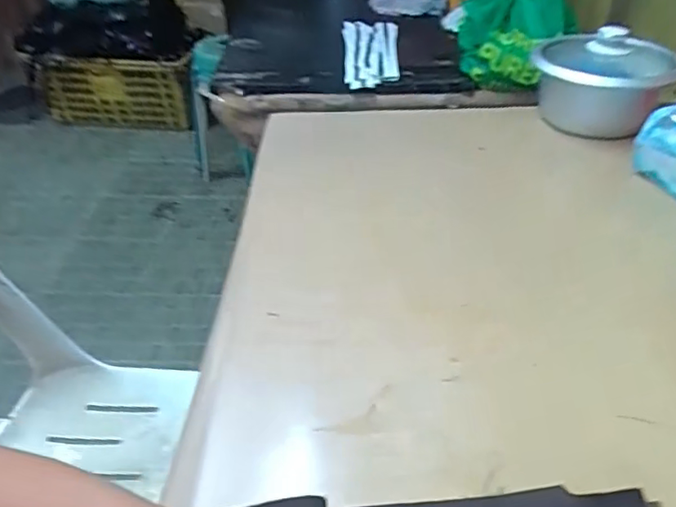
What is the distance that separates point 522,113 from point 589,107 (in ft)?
0.47

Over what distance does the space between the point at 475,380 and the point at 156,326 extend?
147.6cm

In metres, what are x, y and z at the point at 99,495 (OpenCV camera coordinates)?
(-0.119, 0.122, 0.289)

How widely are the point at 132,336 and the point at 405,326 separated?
1.45 m

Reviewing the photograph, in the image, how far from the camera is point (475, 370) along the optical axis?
47.9cm

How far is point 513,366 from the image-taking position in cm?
47.6

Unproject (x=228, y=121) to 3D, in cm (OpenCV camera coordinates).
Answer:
(-21.8, -26.6, 122.6)

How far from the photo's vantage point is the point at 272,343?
0.53 metres

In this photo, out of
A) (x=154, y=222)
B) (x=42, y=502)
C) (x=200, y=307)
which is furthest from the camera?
(x=154, y=222)

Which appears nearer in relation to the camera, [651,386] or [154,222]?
[651,386]

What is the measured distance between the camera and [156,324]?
1.79m

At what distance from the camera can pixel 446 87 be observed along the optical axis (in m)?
1.17

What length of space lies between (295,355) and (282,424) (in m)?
0.06

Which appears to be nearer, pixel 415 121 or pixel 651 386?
pixel 651 386

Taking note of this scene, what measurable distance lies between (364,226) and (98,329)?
1.21m

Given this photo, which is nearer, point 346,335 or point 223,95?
point 346,335

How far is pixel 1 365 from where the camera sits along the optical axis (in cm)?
93.3

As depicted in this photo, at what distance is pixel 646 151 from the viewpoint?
0.73 meters

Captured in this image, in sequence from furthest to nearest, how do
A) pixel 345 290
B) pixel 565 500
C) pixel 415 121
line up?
pixel 415 121
pixel 345 290
pixel 565 500

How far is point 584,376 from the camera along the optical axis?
0.46 meters

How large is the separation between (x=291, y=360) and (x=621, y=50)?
2.397ft

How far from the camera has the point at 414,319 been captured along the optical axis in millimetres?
513

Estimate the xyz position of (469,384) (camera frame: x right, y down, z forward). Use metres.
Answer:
(0.112, 0.112, 0.467)
